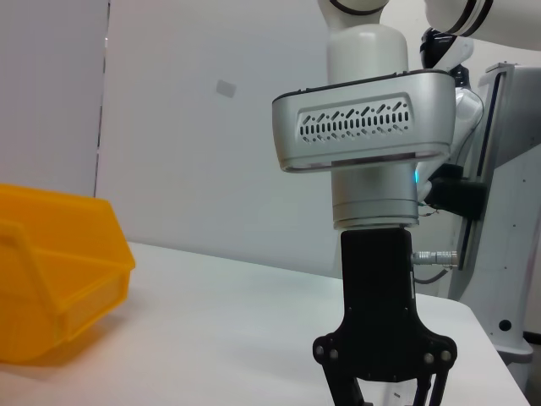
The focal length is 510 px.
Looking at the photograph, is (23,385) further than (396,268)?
Yes

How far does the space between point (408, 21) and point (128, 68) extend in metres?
1.966

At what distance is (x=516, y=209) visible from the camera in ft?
6.757

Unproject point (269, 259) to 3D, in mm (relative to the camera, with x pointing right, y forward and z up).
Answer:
(7, 831, -88)

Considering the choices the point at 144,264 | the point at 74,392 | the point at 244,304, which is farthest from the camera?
the point at 144,264

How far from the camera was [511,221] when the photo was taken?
6.795 ft

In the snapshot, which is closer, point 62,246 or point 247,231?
point 62,246

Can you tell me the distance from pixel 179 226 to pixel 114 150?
0.164 m

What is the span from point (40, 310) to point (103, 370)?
7.5cm

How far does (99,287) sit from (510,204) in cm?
196.4

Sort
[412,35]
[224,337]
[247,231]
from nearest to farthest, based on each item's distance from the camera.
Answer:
1. [224,337]
2. [247,231]
3. [412,35]

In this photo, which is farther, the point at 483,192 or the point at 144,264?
the point at 483,192

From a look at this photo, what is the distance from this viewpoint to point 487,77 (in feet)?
6.874

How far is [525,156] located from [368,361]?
1.966 meters

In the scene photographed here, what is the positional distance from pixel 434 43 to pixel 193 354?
6.452 feet

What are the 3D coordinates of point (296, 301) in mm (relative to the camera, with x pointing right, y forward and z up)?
(39, 651, -122)

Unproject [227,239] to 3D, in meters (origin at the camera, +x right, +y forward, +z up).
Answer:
(-0.061, 0.838, -0.057)

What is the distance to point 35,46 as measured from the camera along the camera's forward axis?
0.659 meters

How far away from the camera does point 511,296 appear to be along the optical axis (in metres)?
2.120

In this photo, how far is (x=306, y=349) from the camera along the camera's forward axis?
0.513 m

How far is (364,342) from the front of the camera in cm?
32.1

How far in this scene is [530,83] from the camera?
196.0cm

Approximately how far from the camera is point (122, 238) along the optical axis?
1.683 feet
